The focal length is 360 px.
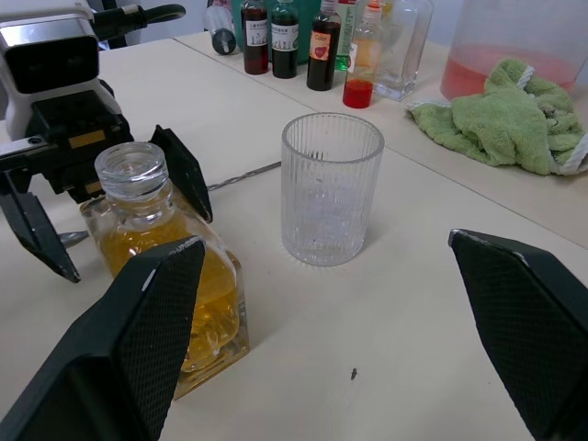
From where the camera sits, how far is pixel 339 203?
23.3 centimetres

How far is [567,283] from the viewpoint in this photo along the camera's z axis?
6.6 centimetres

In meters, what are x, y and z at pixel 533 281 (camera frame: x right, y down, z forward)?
(0.045, 0.012, 0.068)

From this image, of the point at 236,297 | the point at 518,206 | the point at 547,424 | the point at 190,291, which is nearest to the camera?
the point at 547,424

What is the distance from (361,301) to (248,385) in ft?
0.311

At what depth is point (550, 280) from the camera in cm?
6.7

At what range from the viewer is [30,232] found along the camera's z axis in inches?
6.43

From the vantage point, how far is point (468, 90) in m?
0.467

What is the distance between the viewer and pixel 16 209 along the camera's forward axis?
0.169 meters

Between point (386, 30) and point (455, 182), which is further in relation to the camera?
point (386, 30)

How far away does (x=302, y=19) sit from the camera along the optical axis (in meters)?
0.530

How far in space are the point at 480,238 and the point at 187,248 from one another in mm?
73

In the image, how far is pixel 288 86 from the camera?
1.736ft

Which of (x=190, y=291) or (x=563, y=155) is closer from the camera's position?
(x=190, y=291)

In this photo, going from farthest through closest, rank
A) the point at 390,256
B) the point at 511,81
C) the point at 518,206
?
the point at 511,81 → the point at 518,206 → the point at 390,256

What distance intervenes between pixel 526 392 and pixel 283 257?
0.717 ft

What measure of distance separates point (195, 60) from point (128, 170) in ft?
1.691

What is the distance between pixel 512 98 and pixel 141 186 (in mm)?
392

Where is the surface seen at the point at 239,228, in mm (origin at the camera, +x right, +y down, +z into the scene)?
(-46, 10, 304)

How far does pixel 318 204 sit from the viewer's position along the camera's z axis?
23.7 cm

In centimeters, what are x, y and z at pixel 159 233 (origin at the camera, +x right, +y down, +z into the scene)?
(-6.2, 0.8, 16.5)

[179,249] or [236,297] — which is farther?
[236,297]

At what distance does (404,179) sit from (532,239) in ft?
0.405
